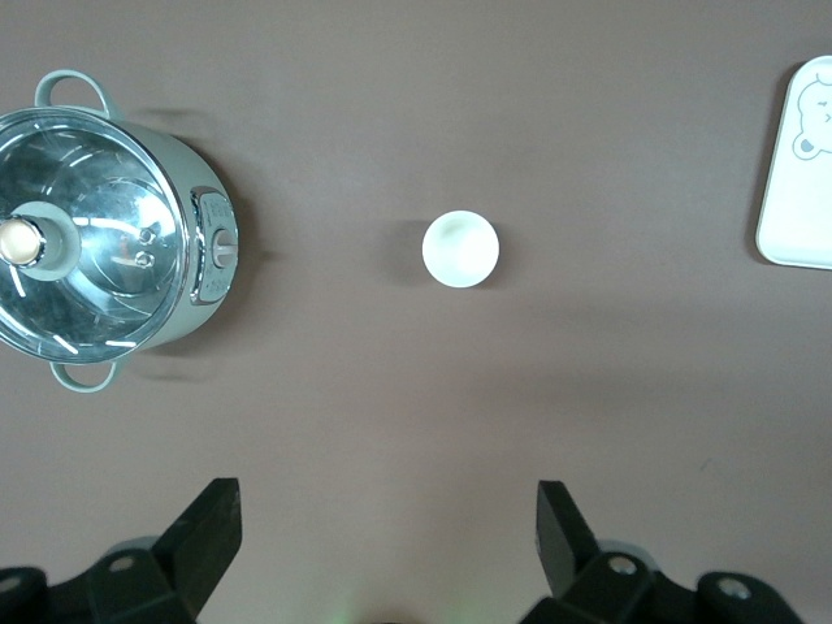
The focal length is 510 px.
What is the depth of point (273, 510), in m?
0.653
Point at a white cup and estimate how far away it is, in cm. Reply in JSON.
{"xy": [460, 246], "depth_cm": 51.8}
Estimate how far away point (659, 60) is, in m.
0.547
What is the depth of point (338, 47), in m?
0.558
